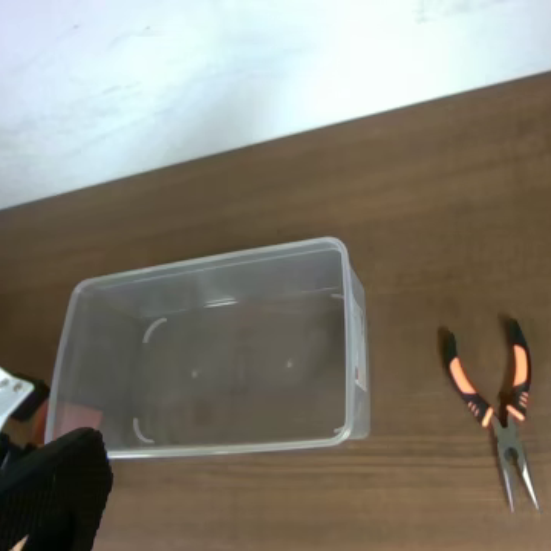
**Question:** Would you need to slide right to line up with the pliers located at (511,398)? Answer yes or no.
**Answer:** Yes.

**Question:** In this wrist-cam shot, is the red-and-black handle located at (481,410) on the left or the right side of the fingers? Tell me briefly.
**Answer:** right

**Question:** depth from camera for the red-and-black handle located at (481,410)
[centimeters] Tell me briefly.
**Answer:** Close to 44.6 cm.

**Question:** From the fingertips, how far forward (along the gripper axis) is the pliers located at (511,398), in centimeters? Tell me briefly.
**Answer:** 28.8 cm more.

